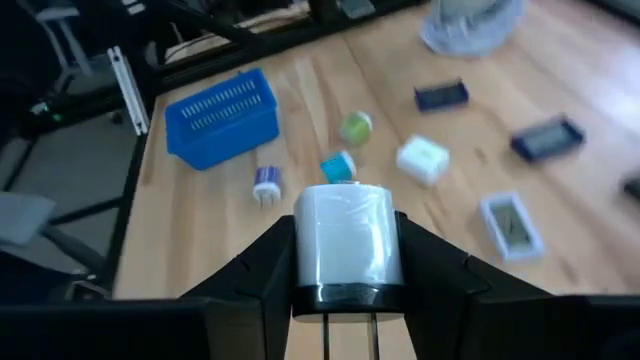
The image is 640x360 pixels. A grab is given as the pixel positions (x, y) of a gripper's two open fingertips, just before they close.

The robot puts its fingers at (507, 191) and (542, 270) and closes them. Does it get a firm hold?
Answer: Yes

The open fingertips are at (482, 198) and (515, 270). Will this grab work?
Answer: Yes

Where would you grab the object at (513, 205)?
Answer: [[475, 234], [539, 225]]

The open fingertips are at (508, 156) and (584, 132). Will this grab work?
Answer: Yes

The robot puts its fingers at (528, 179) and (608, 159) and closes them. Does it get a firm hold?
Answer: No

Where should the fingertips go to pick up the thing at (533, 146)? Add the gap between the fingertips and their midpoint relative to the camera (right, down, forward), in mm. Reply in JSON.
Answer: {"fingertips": [[506, 153], [587, 136]], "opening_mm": 83, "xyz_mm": [247, -36, 351]}

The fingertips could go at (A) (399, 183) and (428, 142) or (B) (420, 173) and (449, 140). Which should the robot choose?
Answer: A

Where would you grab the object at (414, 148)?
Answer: [[411, 190], [456, 157]]

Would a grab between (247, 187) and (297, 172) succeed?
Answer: Yes

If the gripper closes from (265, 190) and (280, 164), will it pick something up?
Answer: No

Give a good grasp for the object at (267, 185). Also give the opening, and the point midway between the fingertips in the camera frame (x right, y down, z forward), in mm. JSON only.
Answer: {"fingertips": [[246, 179], [298, 200]], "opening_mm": 83, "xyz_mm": [-57, 14, 400]}

